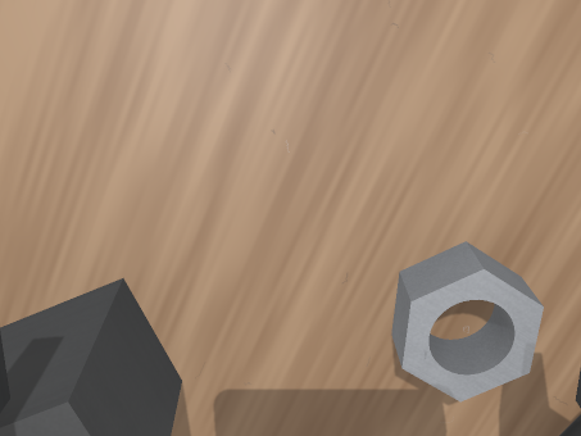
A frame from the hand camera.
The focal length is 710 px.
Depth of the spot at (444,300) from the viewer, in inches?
6.6 in
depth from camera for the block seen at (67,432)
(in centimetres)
13.5 cm
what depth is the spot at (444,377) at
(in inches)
6.9 in
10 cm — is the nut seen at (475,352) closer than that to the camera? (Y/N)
N
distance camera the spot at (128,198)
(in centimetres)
17.4 cm
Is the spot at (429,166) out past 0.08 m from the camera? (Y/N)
Y
